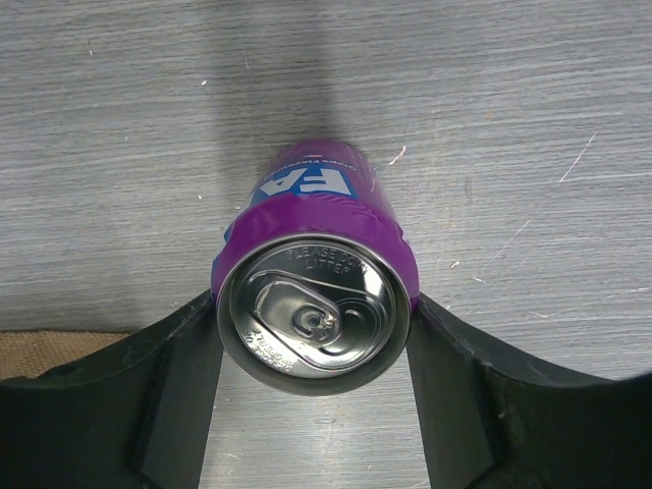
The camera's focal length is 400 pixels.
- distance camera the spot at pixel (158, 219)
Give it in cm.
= 22.1
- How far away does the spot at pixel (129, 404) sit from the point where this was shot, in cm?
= 7.3
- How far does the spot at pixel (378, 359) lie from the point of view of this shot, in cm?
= 12.0
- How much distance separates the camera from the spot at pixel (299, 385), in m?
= 0.122
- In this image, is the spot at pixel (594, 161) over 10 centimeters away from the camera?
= yes
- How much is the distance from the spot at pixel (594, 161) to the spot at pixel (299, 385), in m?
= 0.191
